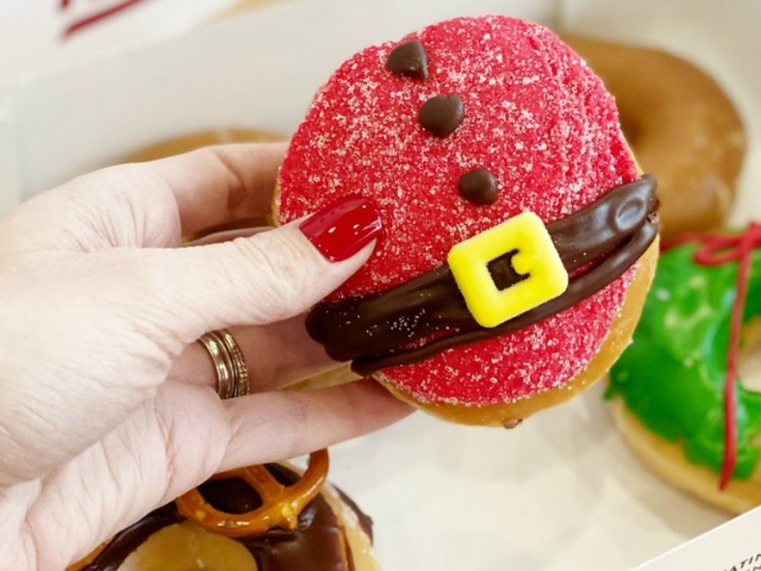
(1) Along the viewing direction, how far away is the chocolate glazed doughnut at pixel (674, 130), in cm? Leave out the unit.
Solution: 47.1
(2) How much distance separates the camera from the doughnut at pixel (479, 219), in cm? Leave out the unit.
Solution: 32.1
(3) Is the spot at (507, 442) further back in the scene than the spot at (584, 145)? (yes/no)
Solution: yes
